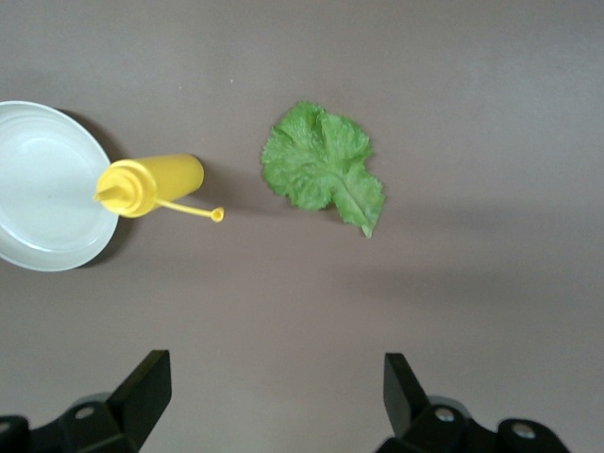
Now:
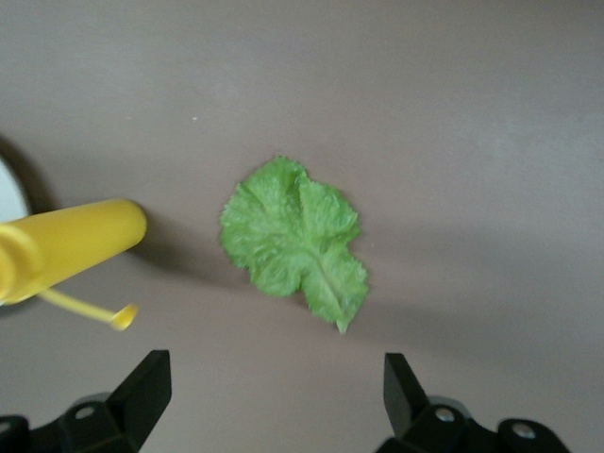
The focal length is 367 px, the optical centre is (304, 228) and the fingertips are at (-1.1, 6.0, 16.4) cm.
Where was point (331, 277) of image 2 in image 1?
[354, 193]
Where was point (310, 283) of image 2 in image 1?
[338, 197]
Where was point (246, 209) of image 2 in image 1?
[281, 147]
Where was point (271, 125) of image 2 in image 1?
[292, 78]
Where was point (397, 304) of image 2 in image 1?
[409, 208]
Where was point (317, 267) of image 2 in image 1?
[342, 185]
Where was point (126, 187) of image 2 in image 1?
[184, 143]
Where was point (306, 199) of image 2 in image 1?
[327, 130]
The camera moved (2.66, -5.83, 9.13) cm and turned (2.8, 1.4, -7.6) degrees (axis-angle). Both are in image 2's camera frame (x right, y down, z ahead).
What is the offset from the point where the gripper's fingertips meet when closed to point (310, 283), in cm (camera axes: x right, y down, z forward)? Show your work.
Match in image 1: (338, 197)
Lens distortion: small
With the camera's turn undone = (338, 197) rotated by (-2.8, -1.4, 7.6) degrees = (332, 219)
Shift in y = 219 - 283 = -64 px
Pixels from centre = 219 - 228 = -9 px
Depth = (focal length * move down - pixels from centre * move ahead) / shift = (367 * (-5.83) - (-9) * 9.13) / (-64) = (-2139.61 - (-82.17)) / (-64) = -2057.44 / (-64) = 32.1 cm
Right of the camera = (x - centre x) * depth / focal length = (310 - 304) * 32.1 / 367 = 0.5 cm
Down from the camera = (y - centre y) * depth / focal length = (283 - 228) * 32.1 / 367 = 4.8 cm
Offset = (right, down, depth) - fingertips = (0.5, 4.8, 32.1) - (-1.1, 6.0, 16.4) = (1.6, -1.2, 15.7) cm
Would closing now pinch that exact spot? no
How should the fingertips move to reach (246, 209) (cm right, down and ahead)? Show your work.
Match in image 1: (281, 147)
Lens distortion: small
With the camera's turn undone = (281, 147) rotated by (-2.8, -1.4, 7.6) degrees = (282, 163)
Shift in y = 163 - 209 = -46 px
Pixels from centre = 163 - 228 = -65 px
Depth = (focal length * move down - pixels from centre * move ahead) / shift = (367 * (-5.83) - (-65) * 9.13) / (-46) = (-2139.61 - (-593.45)) / (-46) = -1546.16 / (-46) = 33.6 cm
Right of the camera = (x - centre x) * depth / focal length = (246 - 304) * 33.6 / 367 = -5.3 cm
Down from the camera = (y - centre y) * depth / focal length = (209 - 228) * 33.6 / 367 = -1.7 cm
Offset = (right, down, depth) - fingertips = (-5.3, -1.7, 33.6) - (-1.1, 6.0, 16.4) = (-4.2, -7.7, 17.2) cm
Would closing now pinch that exact spot? no
